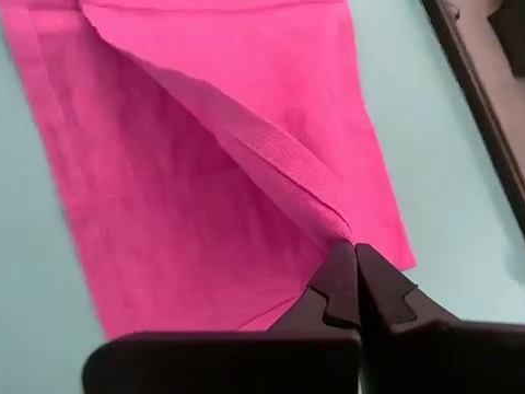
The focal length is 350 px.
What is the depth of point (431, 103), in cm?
37.1
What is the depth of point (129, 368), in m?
0.034
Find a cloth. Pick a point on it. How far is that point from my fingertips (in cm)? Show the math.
Where the fingertips would meet: at (347, 259), depth ≈ 10.9 cm
Cloth: at (210, 163), depth ≈ 21.5 cm
Forward = object depth − fingertip depth = 21.5 − 10.9 = 10.6 cm
Right of the fingertips ≈ -7.3 cm
Down from the fingertips ≈ -4.0 cm
Distance = √(forward² + right² + down²) = √(10.6² + (-7.3)² + (-4.0)²) = 13.5 cm
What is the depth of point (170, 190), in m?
0.203
